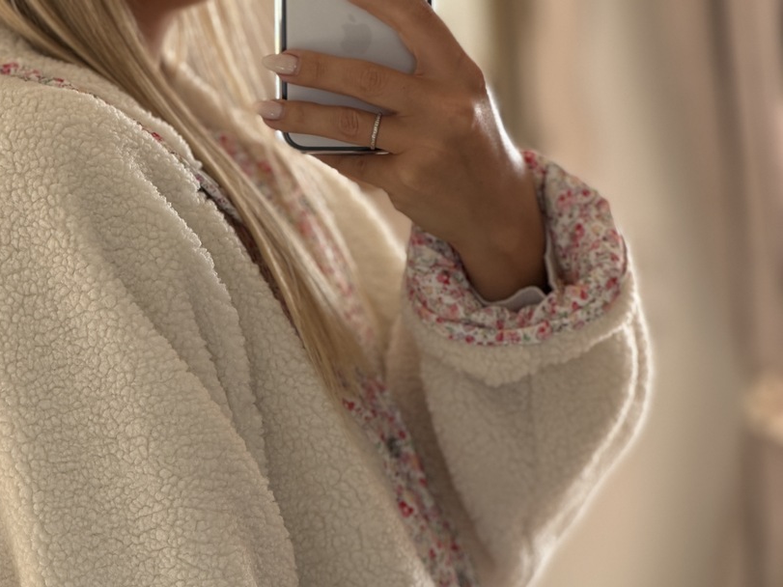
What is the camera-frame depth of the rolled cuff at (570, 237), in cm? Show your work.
Edges: (428, 325), (606, 201)
True size across the view ≈ 10.8 cm
Size in pixels = √((606 - 428)² + (325 - 201)²) = 217 px
Focal length ≈ 3980 px
Depth = focal length × true size / size in pixels = 3980 × 10.8 / 217 = 198.1 cm
